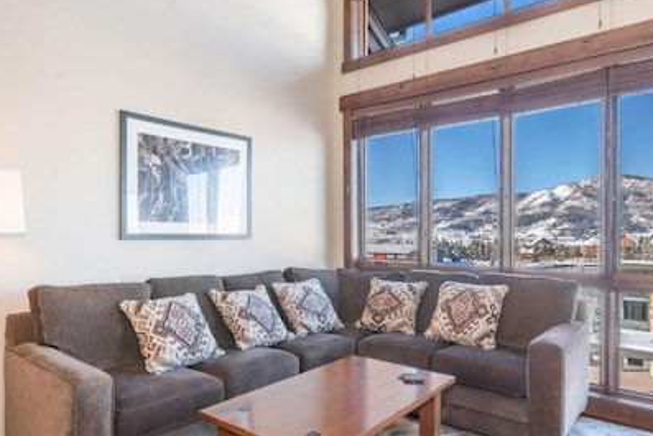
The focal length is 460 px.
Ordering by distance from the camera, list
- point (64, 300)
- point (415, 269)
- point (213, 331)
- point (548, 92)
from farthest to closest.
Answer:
point (415, 269), point (548, 92), point (213, 331), point (64, 300)

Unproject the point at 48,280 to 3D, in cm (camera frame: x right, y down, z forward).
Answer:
(-159, 36, 254)

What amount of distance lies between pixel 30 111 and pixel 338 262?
2936 mm

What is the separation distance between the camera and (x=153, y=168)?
3.07m

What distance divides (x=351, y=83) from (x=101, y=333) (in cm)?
333

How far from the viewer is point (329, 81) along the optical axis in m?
4.72

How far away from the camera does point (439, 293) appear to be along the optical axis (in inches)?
131

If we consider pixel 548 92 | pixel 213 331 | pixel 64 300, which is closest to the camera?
pixel 64 300

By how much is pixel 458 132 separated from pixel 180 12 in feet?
7.94

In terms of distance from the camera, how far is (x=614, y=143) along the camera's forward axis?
3.25 m

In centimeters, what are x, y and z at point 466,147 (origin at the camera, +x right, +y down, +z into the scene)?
(118, -60, 398)

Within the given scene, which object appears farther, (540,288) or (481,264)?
(481,264)

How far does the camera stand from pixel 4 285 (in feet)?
7.73

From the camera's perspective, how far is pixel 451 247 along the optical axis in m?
4.02

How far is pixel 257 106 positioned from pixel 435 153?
1.62 meters

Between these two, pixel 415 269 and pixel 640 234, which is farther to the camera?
pixel 415 269

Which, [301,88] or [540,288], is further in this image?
[301,88]

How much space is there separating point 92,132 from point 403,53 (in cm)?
277

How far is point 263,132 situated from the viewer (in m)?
3.94

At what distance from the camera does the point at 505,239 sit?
12.1ft

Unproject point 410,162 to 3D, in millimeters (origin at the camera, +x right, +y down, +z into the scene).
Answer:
(773, -514, 4320)

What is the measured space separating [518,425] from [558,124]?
7.19 feet

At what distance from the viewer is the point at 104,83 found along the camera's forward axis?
2.85 m
